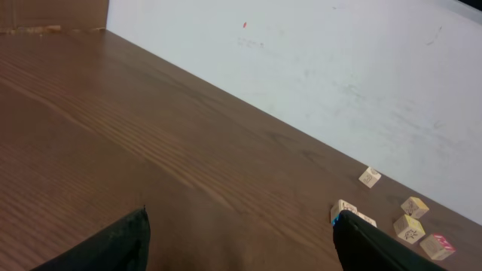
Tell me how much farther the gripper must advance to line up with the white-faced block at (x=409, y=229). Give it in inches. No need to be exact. 9 inches
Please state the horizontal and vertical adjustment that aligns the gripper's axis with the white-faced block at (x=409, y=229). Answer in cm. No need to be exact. right by 28 centimetres; down by 25 centimetres
